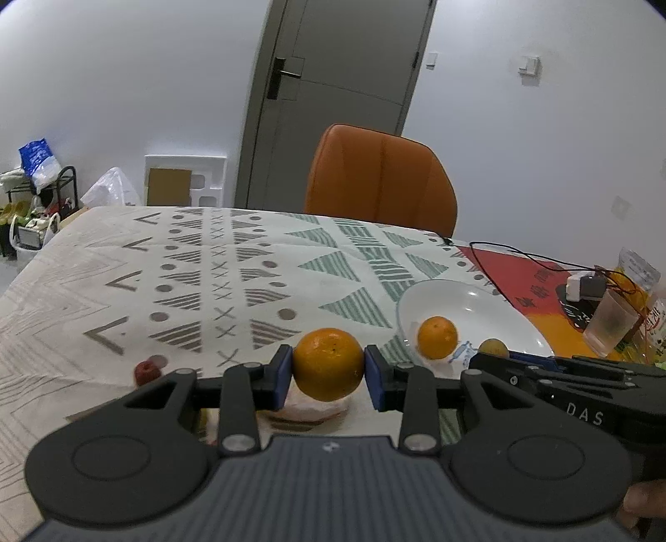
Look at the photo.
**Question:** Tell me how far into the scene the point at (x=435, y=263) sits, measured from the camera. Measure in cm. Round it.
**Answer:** Looks like 49 cm.

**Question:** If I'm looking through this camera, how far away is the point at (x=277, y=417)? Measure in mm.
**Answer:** About 210 mm from the camera.

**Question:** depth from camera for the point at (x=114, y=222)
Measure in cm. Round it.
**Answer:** 39 cm or so.

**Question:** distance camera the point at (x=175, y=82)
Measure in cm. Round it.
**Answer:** Looks like 121 cm.

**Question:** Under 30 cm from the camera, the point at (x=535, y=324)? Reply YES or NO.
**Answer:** NO

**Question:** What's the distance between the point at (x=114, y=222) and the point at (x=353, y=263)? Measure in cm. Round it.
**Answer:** 37 cm or so.

